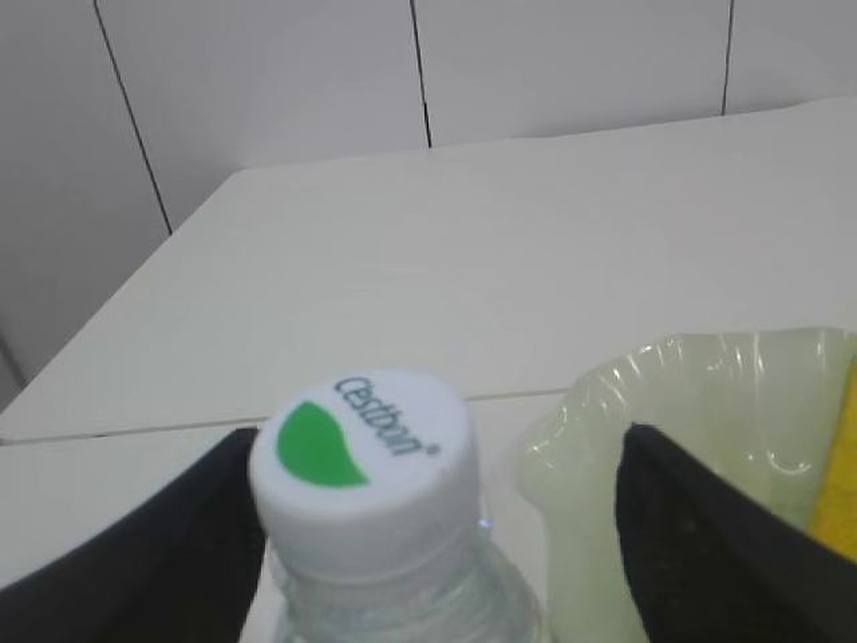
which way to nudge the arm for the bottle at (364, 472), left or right left
